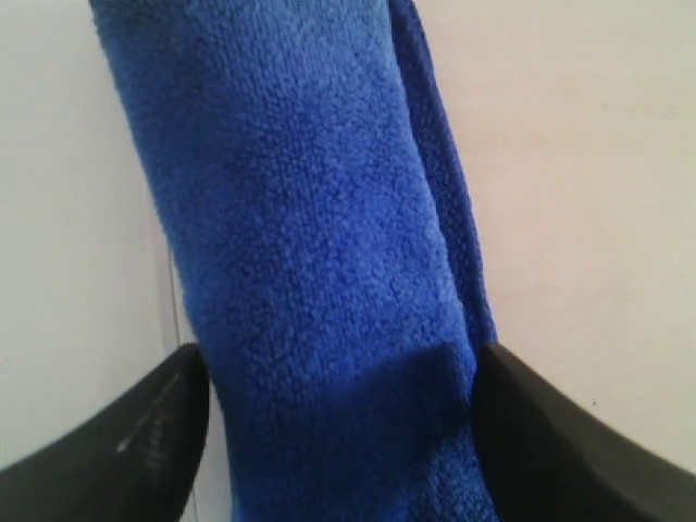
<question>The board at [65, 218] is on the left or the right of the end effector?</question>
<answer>Left.</answer>
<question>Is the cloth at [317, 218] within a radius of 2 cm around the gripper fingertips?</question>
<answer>No.</answer>
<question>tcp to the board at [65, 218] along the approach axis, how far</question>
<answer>3.5 cm.</answer>
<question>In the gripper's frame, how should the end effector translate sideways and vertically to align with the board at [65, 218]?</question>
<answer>7.3 cm to the left, 2.7 cm up.</answer>
